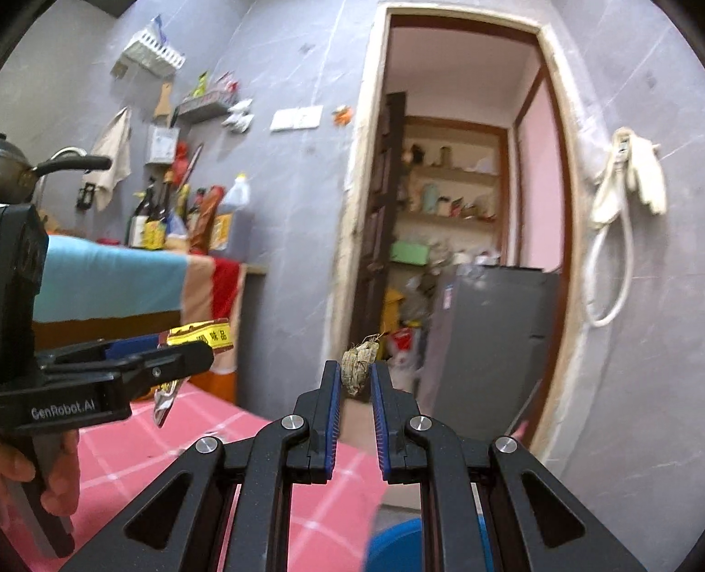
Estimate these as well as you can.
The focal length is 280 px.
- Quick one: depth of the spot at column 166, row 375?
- 112 mm
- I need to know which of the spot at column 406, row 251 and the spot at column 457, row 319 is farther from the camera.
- the spot at column 406, row 251
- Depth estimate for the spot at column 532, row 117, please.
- 1247 mm
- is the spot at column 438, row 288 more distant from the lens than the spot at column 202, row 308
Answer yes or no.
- yes
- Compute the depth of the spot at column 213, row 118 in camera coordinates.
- 875 mm
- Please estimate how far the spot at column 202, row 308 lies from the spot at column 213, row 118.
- 819 mm
